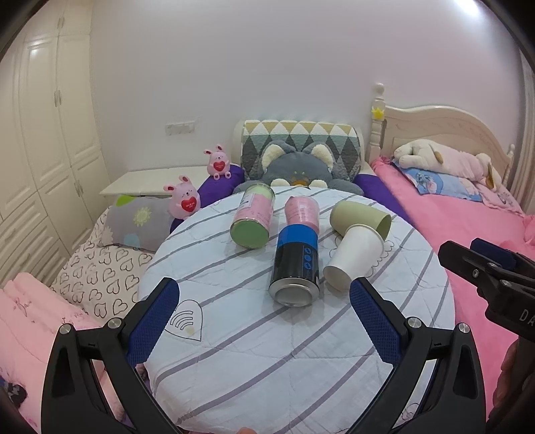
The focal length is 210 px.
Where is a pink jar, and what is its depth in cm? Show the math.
Location: (301, 210)
Opposite edges: (285, 214), (319, 214)
Size in pixels = 319 - 285 = 34 px
True size ≈ 6.1 cm
Distance from the camera = focal length × true size / size in pixels = 210 × 6.1 / 34 = 37.7 cm
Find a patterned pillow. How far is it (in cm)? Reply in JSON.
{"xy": [340, 138], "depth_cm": 101.7}
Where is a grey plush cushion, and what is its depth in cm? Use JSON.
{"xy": [136, 222], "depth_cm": 96.8}
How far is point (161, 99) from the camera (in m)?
1.140
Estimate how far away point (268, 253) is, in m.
0.347
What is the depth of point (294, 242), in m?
0.281
